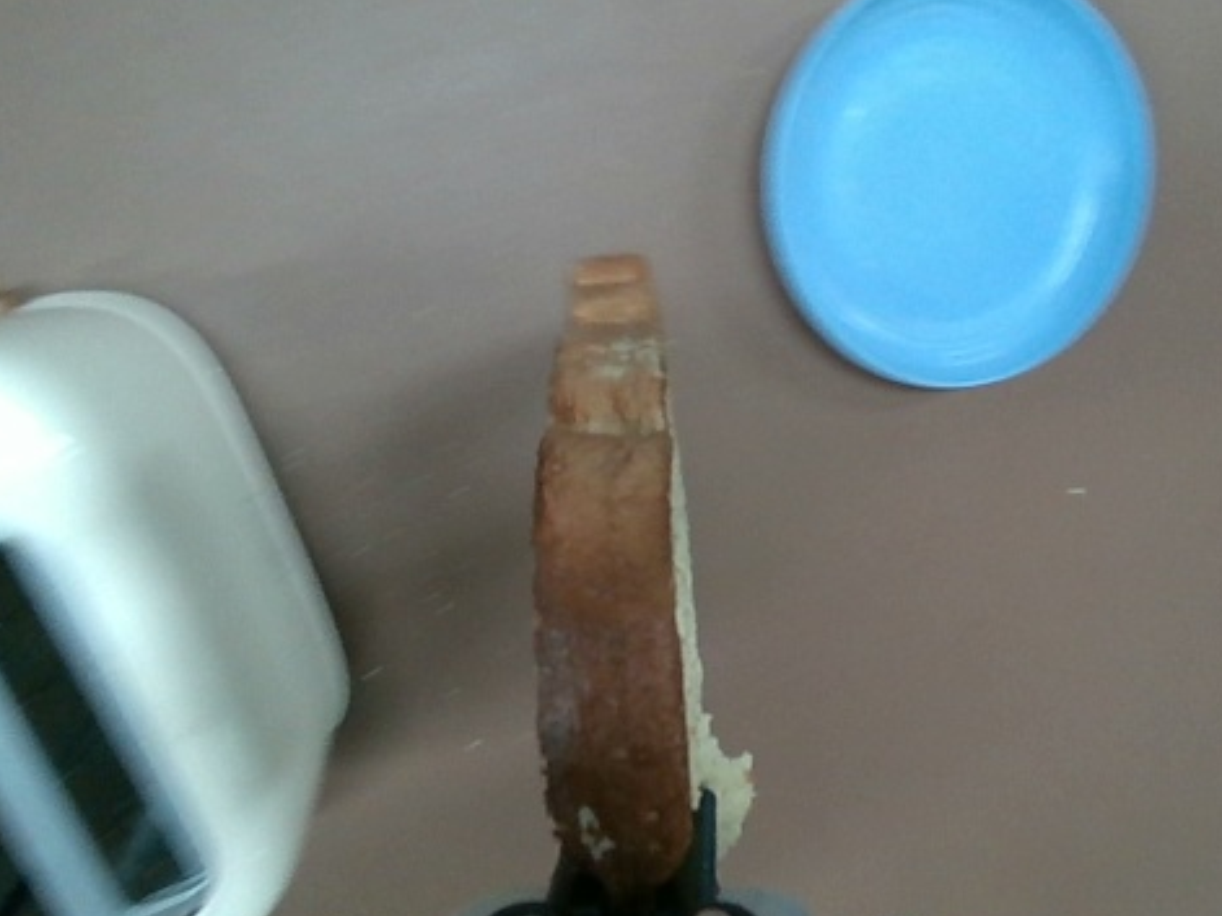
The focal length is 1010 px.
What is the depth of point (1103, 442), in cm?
56.1
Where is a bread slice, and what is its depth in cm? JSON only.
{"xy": [631, 751], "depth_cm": 12.3}
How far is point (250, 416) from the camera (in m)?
0.449
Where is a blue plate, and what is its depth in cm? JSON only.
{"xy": [961, 136], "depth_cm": 49.1}
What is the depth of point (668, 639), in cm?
12.2
